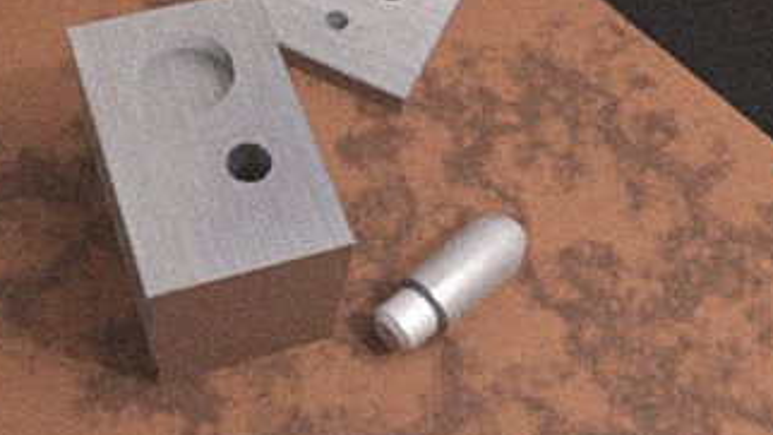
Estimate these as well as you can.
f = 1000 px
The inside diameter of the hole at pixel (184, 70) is 25 mm.
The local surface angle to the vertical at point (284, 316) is 0°.
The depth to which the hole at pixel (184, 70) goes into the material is 7 mm.
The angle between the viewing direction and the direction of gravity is 30°.
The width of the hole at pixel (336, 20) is 8 mm.
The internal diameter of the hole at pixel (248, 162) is 11 mm.
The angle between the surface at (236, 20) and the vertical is 90°.
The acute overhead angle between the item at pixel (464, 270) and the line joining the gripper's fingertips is 42°.
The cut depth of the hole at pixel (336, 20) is 6 mm.
